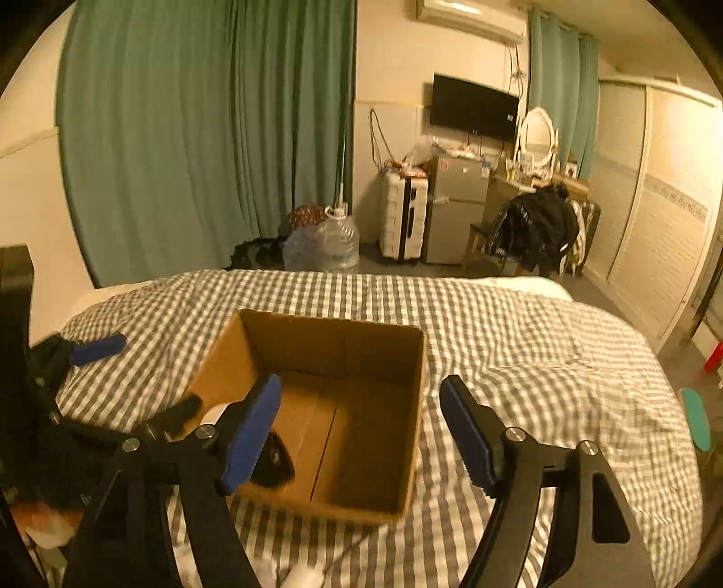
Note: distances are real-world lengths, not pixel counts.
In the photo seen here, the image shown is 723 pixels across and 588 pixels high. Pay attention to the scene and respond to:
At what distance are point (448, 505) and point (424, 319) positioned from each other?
0.912ft

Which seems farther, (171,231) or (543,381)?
(171,231)

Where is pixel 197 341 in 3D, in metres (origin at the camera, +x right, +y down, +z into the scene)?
(-0.259, 0.060, 0.382)

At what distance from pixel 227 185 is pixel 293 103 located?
0.821 m

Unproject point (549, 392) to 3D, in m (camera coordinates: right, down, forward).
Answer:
(0.237, 0.113, 0.280)

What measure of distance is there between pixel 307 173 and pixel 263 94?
31.37 inches

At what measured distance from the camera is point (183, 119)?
1012mm

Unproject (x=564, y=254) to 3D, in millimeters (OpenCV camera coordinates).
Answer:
(974, -232, 1064)

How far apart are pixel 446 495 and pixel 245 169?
2.305 meters

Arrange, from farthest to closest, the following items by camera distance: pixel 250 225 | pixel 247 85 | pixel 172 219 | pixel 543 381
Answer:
pixel 250 225 > pixel 247 85 > pixel 172 219 > pixel 543 381

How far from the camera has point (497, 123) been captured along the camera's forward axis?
1689mm

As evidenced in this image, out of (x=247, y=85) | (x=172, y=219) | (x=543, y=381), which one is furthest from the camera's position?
(x=247, y=85)

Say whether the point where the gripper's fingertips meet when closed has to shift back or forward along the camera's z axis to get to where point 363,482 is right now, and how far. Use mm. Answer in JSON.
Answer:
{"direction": "forward", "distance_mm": 128}

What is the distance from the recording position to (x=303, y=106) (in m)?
1.728

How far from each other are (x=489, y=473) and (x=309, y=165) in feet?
7.715

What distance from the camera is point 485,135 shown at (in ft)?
5.777

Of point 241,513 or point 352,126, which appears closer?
point 241,513

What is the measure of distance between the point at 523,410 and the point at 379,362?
0.187 m

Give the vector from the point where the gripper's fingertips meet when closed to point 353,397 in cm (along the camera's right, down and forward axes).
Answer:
(-1.1, 8.3, 20.8)

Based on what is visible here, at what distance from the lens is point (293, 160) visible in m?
2.008

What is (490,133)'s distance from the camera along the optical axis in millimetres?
1747

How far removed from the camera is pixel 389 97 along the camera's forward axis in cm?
166.5

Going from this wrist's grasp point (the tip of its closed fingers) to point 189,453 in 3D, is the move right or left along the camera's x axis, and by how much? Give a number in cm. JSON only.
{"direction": "left", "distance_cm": 5.6}

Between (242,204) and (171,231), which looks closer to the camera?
(171,231)

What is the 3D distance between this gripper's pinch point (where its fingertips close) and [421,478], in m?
0.203

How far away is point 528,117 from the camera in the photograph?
1.612 m

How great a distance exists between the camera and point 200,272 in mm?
520
